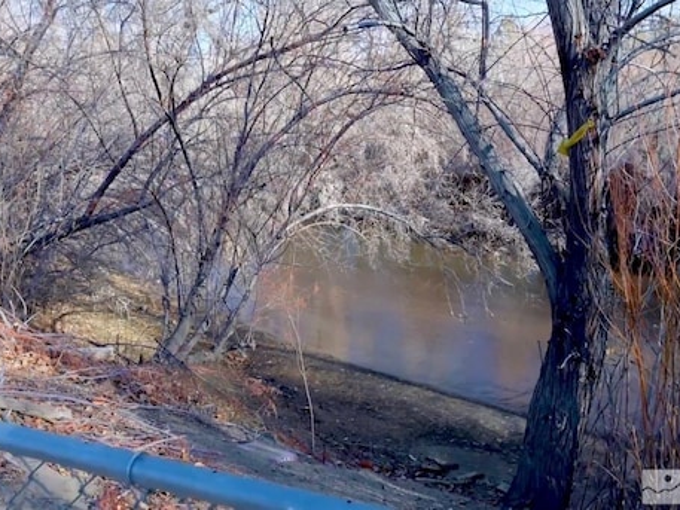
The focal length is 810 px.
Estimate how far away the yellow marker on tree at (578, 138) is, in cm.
549.6
